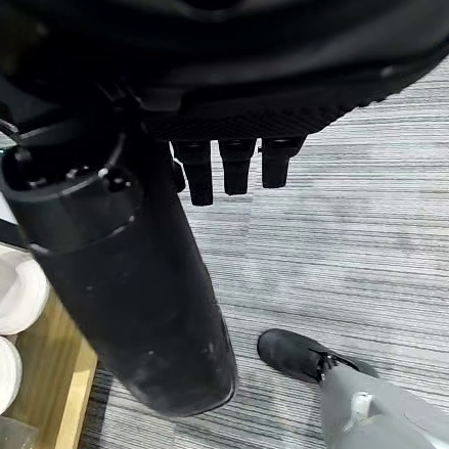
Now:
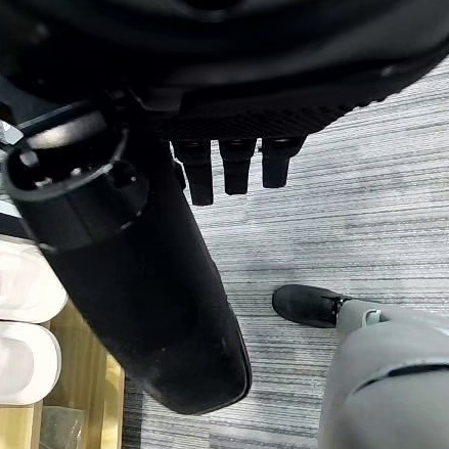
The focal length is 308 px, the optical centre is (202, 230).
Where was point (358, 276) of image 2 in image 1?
[349, 333]
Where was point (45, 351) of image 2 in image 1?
[5, 367]
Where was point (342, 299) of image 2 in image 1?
[329, 355]
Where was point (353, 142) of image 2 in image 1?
[364, 194]
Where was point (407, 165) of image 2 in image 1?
[416, 227]
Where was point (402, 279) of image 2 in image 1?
[394, 344]
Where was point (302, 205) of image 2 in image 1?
[303, 248]
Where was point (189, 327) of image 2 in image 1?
on the gripper
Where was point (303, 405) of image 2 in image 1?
out of view
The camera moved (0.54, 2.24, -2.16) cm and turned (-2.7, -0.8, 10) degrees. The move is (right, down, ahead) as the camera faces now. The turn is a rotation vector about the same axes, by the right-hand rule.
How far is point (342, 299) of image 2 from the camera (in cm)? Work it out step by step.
In image 1: (329, 355)
Lens distortion: small
Without the rotation = (329, 355) rotated by (2.7, 0.8, -10) degrees = (350, 315)
Shift in y = 315 - 299 = 16 px
Pixels from centre = 315 - 230 = 85 px
Depth = (focal length × move down - pixels from centre × move ahead) / shift = (308 × 2.24 - 85 × (-2.16)) / 16 = (689.92 - (-183.6)) / 16 = 873.52 / 16 = 54.6 cm
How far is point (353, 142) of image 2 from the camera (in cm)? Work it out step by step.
In image 1: (364, 194)
Lens distortion: small
Without the rotation = (364, 194) rotated by (2.7, 0.8, -10) degrees = (361, 150)
Shift in x = 361 - 353 = 8 px, too small to triangulate
Depth ≈ 62.6 cm
